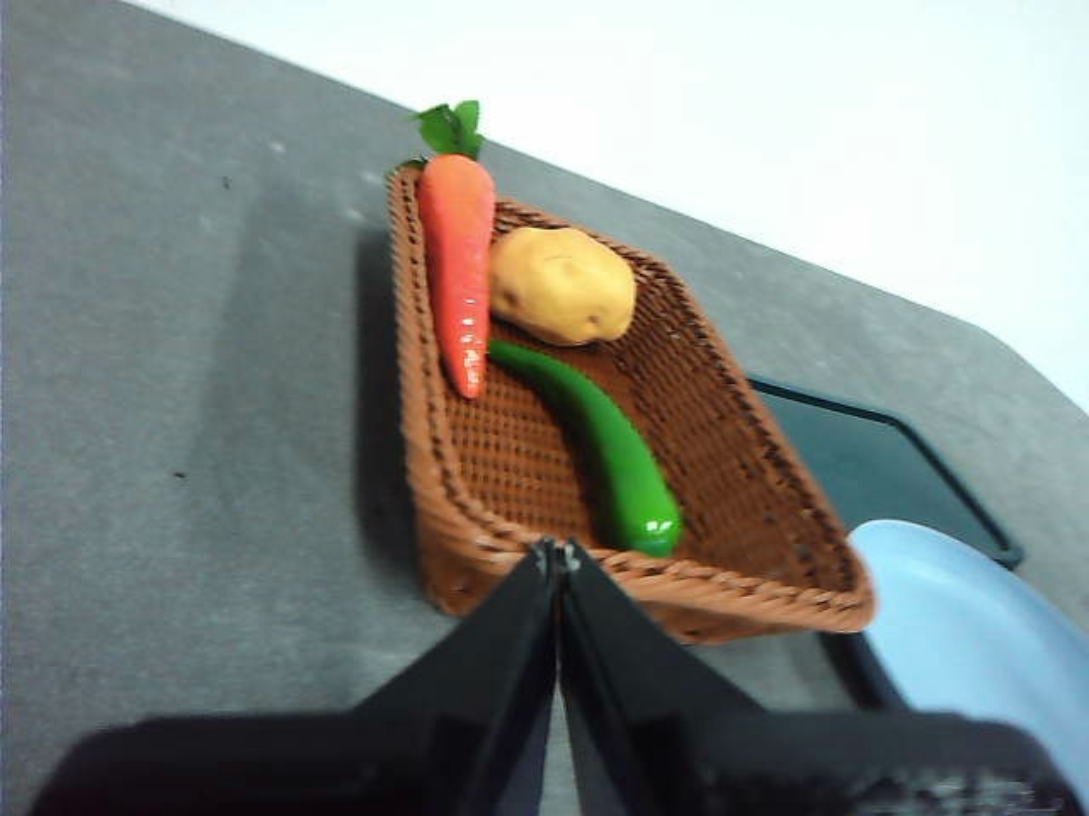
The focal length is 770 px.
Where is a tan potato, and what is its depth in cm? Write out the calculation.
Location: (564, 288)
Endpoints: (564, 228), (564, 345)
Size in the image = 345 - 228 = 117 px
Actual size ~ 6.8 cm
Depth = focal length * actual size / size in the image = 770 * 6.8 / 117 = 44.8 cm
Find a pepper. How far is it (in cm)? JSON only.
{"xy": [604, 453], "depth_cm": 34.2}
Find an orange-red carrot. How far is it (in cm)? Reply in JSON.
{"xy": [456, 262], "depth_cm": 38.9}
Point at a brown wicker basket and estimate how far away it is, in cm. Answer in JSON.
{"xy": [446, 510], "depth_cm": 22.9}
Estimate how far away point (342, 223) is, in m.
0.482
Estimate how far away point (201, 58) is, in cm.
59.4
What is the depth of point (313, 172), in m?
0.523
